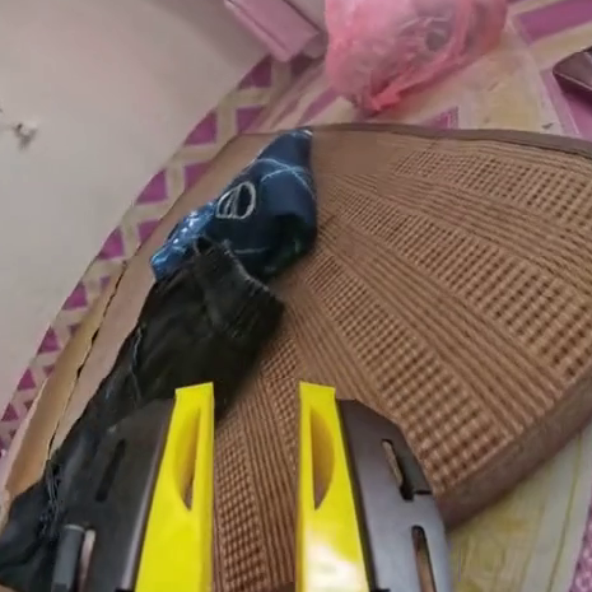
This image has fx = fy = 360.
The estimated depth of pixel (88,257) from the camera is 2.35 m.
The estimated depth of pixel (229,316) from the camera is 0.47 m.
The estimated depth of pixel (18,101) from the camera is 1.80 m.
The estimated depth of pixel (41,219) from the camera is 2.14 m.
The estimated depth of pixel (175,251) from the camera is 0.69 m.
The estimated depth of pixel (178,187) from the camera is 2.35 m.
